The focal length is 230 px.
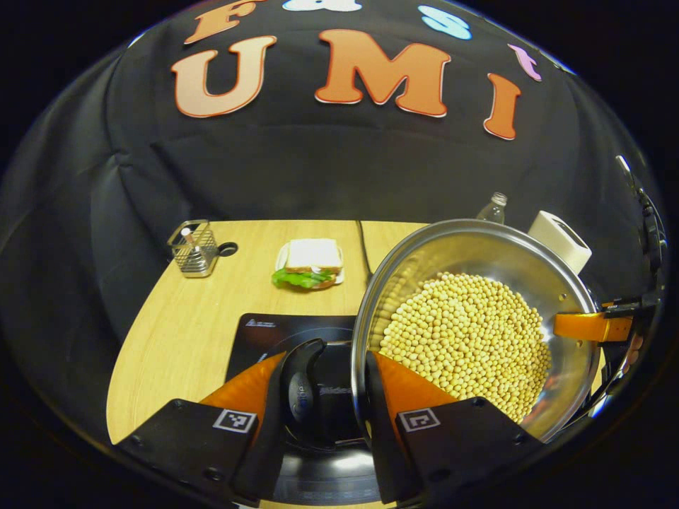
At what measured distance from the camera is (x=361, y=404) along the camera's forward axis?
0.278 feet

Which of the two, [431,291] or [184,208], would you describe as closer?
[431,291]

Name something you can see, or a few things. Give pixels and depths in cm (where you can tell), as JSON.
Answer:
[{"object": "wire holder", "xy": [195, 247]}, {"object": "steel pot", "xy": [474, 247], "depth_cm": 21.4}, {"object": "black induction cooktop", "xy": [272, 329]}, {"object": "plate", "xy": [282, 259]}, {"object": "black cable", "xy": [363, 244]}]

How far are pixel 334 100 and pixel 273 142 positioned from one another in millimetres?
200

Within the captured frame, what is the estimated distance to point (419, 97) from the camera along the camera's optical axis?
40.0 centimetres

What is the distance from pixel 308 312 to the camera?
0.38m

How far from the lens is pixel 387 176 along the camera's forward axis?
575mm

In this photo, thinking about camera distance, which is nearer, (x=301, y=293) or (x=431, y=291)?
(x=431, y=291)

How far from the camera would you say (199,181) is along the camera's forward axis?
0.56 metres

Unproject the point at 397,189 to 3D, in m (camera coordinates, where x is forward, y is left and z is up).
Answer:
(0.604, -0.167, 0.210)

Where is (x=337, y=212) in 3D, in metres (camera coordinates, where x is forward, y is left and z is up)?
(0.667, 0.005, 0.143)

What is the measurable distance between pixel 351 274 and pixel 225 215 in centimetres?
48.0

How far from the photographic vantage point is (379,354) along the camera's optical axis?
0.416 ft

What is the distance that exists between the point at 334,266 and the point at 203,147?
0.52 m

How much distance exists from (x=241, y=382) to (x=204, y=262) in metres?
0.40

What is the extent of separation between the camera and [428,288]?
0.716 ft

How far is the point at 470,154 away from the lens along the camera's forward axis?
0.51 meters

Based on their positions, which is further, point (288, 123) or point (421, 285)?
point (288, 123)
